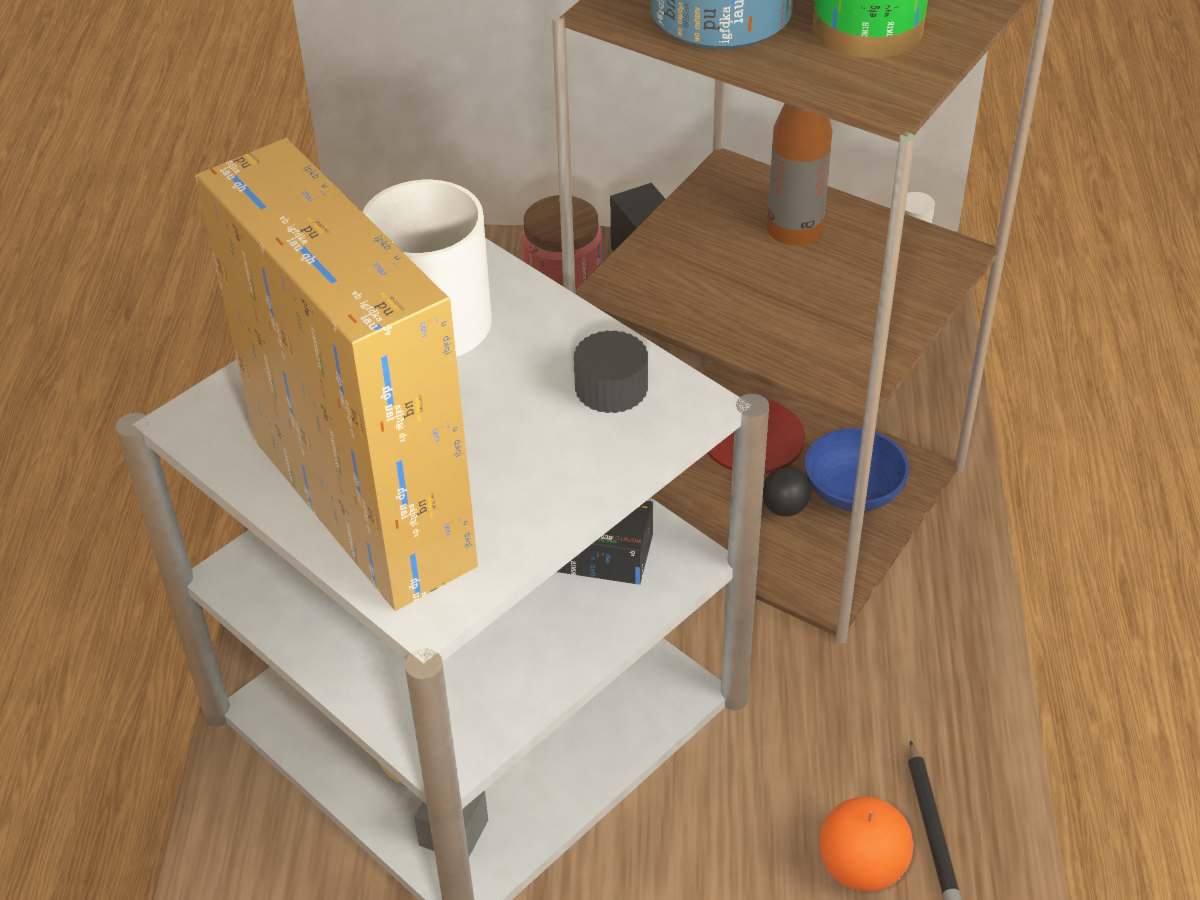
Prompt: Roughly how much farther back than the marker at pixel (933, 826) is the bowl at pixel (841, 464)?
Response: 0.24 m behind.

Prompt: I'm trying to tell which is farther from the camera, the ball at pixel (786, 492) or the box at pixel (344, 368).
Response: The ball is deeper.

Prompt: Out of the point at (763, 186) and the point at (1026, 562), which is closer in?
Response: The point at (763, 186) is nearer.

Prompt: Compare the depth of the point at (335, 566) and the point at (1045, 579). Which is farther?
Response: I'd go with the point at (1045, 579).

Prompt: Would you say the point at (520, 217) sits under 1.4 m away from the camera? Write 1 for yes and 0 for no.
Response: 0

